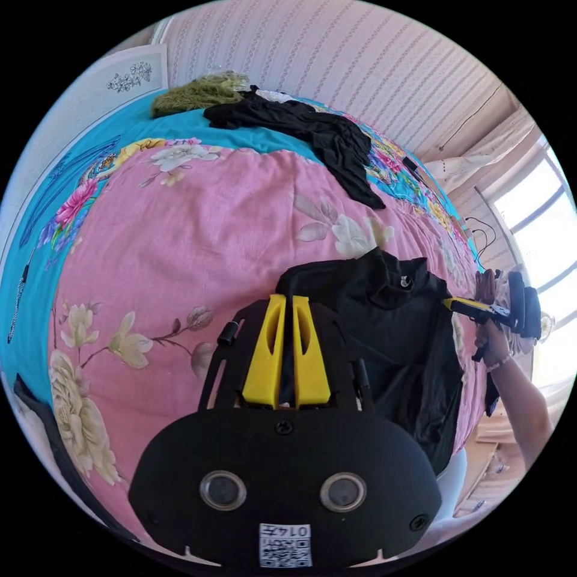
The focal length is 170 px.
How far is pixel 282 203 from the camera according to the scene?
0.21m

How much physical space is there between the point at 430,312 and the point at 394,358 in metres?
0.15

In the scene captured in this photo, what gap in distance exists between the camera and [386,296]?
0.22 m

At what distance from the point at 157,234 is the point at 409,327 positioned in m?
0.38

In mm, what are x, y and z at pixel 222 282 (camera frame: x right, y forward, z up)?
(-68, 162, 11)

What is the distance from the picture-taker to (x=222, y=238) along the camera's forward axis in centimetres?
17.3

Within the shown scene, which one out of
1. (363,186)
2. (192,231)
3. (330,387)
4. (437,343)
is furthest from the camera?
(363,186)

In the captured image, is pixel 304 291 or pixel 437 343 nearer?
pixel 304 291

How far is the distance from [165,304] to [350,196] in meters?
0.35

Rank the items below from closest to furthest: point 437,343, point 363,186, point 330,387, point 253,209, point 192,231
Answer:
point 330,387 < point 192,231 < point 253,209 < point 437,343 < point 363,186

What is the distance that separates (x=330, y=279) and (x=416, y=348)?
19.9 centimetres

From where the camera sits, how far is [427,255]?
12.45 inches

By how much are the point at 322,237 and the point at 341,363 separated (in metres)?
0.18

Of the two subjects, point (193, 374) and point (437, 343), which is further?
point (437, 343)

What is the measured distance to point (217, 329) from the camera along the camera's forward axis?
0.15 metres

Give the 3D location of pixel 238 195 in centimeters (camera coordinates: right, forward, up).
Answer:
(-6.9, 20.0, 13.3)

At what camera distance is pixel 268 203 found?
0.21 m

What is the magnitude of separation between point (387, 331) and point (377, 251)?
0.386 ft

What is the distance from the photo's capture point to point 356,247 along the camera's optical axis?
243 millimetres

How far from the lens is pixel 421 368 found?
205mm

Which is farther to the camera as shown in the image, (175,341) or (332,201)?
(332,201)

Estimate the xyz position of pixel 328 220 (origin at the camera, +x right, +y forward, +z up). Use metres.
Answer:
(0.057, 0.233, 0.108)

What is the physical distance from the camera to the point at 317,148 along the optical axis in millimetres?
317
